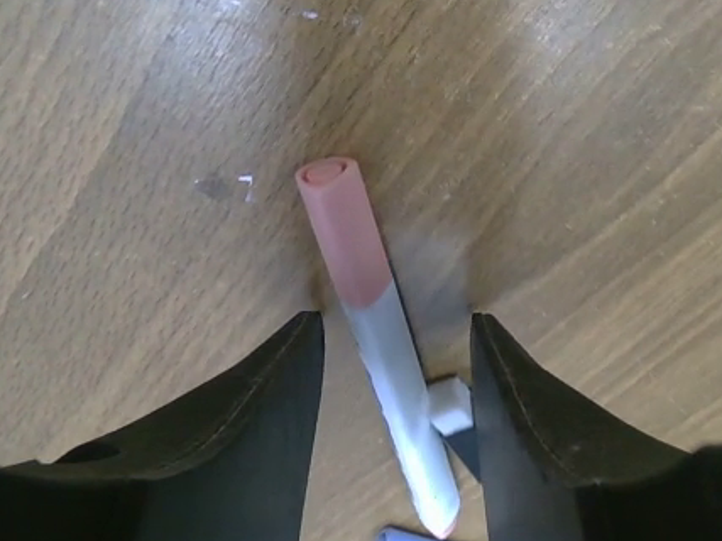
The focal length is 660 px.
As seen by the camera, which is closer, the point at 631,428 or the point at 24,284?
the point at 631,428

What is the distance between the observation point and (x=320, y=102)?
0.12 m

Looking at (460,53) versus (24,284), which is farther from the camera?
(24,284)

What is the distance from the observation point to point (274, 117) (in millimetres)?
127

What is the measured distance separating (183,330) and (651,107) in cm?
11.5

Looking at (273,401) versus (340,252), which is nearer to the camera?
(273,401)

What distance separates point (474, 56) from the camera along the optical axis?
0.12 meters

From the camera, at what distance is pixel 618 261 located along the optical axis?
14.4 cm

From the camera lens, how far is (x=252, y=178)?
5.34 inches

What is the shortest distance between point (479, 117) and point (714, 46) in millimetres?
45

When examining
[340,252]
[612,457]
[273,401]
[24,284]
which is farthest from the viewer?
[24,284]

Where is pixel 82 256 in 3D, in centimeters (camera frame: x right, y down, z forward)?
(-6.0, -0.3, 15.0)

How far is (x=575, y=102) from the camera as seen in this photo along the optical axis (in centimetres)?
12.1

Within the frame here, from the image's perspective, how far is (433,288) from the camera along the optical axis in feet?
0.49

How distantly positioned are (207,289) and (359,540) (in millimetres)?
109

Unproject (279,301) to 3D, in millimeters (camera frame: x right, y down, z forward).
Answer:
(-18, 7, 155)

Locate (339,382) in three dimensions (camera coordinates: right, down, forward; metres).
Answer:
(-0.005, 0.029, 0.172)

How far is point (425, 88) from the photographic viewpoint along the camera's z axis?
4.78 inches

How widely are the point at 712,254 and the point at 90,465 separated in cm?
12.9

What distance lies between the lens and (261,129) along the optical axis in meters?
0.13

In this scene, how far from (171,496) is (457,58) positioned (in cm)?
8.8

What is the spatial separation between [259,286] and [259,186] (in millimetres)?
26

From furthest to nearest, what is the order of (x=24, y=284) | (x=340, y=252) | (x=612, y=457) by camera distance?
(x=24, y=284), (x=340, y=252), (x=612, y=457)
